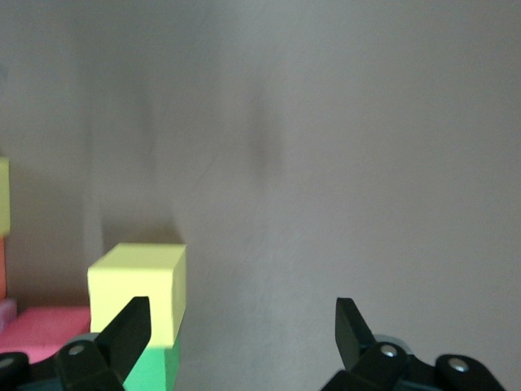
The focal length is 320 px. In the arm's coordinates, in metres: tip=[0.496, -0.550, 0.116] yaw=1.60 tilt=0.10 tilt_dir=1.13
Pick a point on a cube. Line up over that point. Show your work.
Cube: at (155, 372)
Spot straight below the gripper: (239, 250)
Offset right in the image ≈ -0.065 m
Offset up in the image ≈ -0.069 m
Image right, in the arm's axes = (cos(yaw), sin(yaw)) = (cos(1.60), sin(1.60)) = (-0.029, 1.000)
Image up, in the arm's axes = (-sin(yaw), cos(yaw)) = (-1.000, -0.029)
Move = offset right × image right + offset up × image up = -0.065 × (-0.029, 1.000) + (-0.069) × (-1.000, -0.029) = (0.071, -0.063) m
Goal = tip + move = (0.496, -0.550) + (0.071, -0.063) = (0.567, -0.613) m
Length of the move = √(0.071² + (-0.063)²) = 0.095 m
Lined up before moving (within 0.02 m)? 0.095 ≥ 0.02, so no
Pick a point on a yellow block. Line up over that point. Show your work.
Yellow block: at (4, 162)
Spot straight below the gripper: (239, 250)
Offset right in the image ≈ -0.192 m
Offset up in the image ≈ 0.084 m
Image right, in the arm's axes = (cos(yaw), sin(yaw)) = (cos(1.60), sin(1.60)) = (-0.029, 1.000)
Image up, in the arm's axes = (-sin(yaw), cos(yaw)) = (-1.000, -0.029)
Move = offset right × image right + offset up × image up = -0.192 × (-0.029, 1.000) + 0.084 × (-1.000, -0.029) = (-0.078, -0.194) m
Goal = tip + move = (0.496, -0.550) + (-0.078, -0.194) = (0.418, -0.744) m
Length of the move = √((-0.078)² + (-0.194)²) = 0.209 m
Lined up before moving (within 0.02 m)? 0.209 ≥ 0.02, so no
